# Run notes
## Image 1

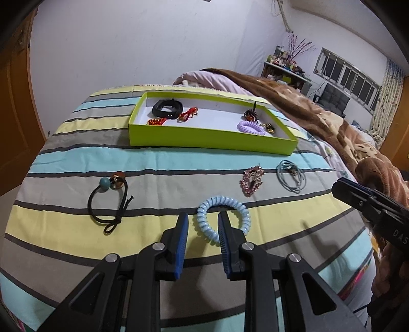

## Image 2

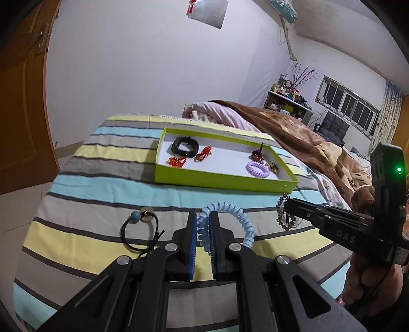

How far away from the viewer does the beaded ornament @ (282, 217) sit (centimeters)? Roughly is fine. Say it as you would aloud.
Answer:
nineteen centimetres
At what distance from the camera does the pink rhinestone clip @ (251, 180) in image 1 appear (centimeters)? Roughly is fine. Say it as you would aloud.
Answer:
nineteen centimetres
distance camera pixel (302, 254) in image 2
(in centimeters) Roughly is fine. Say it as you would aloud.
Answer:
eighteen centimetres
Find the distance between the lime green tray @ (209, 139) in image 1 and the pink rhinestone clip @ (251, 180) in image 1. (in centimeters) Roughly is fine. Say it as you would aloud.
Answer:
eight centimetres
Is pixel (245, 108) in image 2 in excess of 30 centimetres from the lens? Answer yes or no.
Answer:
yes
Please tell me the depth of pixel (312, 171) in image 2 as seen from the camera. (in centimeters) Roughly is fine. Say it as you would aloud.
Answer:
fifty centimetres
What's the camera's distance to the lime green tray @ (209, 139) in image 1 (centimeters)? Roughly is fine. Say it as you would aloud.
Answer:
twenty-one centimetres
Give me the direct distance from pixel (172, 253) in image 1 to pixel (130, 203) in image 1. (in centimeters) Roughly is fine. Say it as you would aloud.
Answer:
nine centimetres
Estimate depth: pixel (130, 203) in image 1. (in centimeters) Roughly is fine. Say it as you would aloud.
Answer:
fourteen centimetres
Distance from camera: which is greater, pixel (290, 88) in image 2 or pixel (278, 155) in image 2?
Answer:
pixel (290, 88) in image 2
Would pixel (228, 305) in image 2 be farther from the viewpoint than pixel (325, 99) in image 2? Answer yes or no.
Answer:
no
